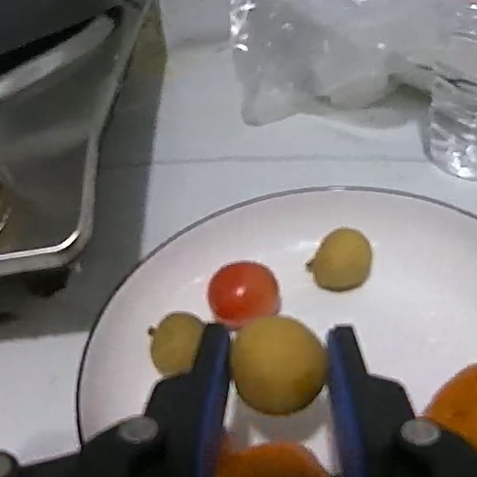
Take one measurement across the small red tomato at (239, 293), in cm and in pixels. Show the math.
True size ≈ 2.8 cm
Endpoints: (208, 305), (276, 279)
Size in the image = √((276 − 208)² + (305 − 279)²) = 73 px
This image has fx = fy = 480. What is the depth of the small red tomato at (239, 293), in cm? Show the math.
Distance = focal length × true size / size in the image = 480 × 2.8 / 73 = 18.4 cm
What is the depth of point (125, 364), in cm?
15.9
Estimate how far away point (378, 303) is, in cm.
19.6
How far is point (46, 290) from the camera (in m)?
0.220
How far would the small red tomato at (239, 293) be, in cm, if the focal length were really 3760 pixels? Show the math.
Distance = focal length × true size / size in the image = 3760 × 2.8 / 73 = 144.2 cm
